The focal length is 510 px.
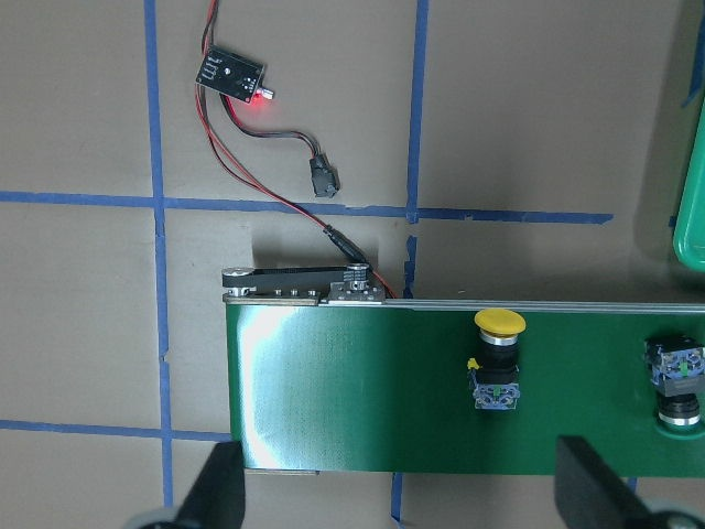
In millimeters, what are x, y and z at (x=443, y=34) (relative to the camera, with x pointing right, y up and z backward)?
(75, 200, -445)

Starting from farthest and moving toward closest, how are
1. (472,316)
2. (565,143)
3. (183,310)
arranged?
(183,310)
(565,143)
(472,316)

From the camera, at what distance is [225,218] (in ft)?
1.585

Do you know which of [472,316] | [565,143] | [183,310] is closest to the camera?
[472,316]

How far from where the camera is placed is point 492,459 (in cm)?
43.7

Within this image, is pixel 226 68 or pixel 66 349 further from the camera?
pixel 66 349

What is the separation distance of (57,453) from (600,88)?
25.44 inches

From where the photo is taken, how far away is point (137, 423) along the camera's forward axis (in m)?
0.528

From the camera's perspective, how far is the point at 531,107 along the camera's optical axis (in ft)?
1.491

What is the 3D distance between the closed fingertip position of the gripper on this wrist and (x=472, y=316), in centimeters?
26.9

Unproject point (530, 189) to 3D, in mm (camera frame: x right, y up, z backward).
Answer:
(159, 69, -468)

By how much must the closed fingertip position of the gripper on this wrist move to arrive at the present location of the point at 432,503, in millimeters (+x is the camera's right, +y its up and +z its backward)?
(67, -192, -372)

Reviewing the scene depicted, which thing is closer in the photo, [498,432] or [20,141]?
[498,432]

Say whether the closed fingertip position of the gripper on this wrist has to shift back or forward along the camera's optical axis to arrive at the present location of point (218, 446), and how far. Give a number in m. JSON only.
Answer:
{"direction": "back", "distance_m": 0.020}

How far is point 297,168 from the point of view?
472mm

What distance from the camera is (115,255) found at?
494 mm

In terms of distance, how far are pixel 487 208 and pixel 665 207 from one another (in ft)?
0.534

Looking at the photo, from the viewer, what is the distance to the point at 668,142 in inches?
17.95

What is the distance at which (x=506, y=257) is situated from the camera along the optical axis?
481mm

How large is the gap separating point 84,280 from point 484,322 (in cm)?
38.2

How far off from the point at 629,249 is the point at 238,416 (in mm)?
387

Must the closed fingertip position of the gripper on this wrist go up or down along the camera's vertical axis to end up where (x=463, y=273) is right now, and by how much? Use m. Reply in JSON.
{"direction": "up", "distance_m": 0.049}

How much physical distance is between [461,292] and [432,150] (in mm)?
137

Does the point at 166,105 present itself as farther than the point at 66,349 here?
No

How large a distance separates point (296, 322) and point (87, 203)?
0.240 metres

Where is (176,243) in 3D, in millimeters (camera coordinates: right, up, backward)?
(-173, 20, -489)

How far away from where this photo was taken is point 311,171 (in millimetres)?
472
